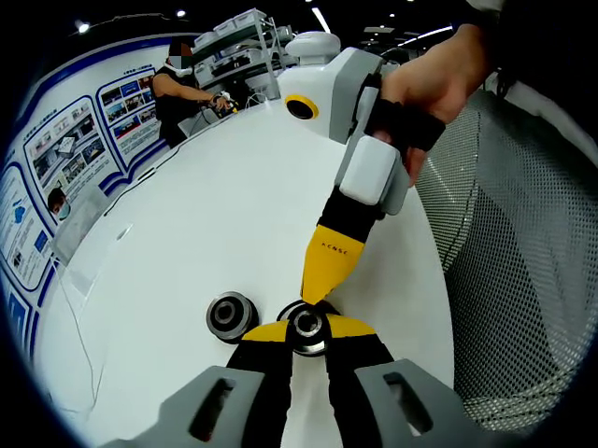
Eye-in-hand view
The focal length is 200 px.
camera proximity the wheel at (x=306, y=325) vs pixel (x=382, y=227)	The wheel at (x=306, y=325)
